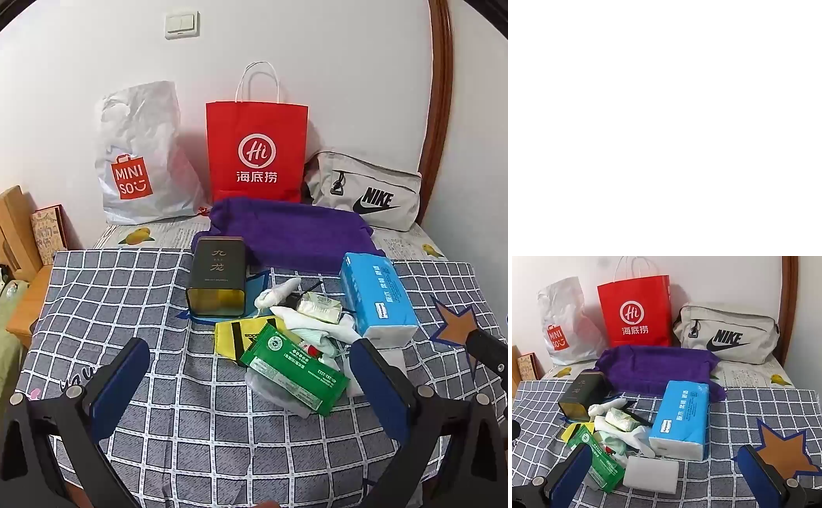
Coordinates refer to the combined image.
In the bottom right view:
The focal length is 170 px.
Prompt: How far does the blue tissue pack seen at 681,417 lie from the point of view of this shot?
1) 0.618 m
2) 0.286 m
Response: 2)

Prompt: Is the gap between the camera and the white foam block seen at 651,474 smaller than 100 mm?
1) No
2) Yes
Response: 1)

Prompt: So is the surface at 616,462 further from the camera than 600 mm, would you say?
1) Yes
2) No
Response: 2)

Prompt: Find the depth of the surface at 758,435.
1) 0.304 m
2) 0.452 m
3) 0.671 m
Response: 1)

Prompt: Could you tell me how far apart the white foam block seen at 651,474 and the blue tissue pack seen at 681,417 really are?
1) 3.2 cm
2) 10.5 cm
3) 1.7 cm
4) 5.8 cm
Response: 2)

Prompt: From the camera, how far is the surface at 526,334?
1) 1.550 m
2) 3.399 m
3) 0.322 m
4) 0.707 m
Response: 4)

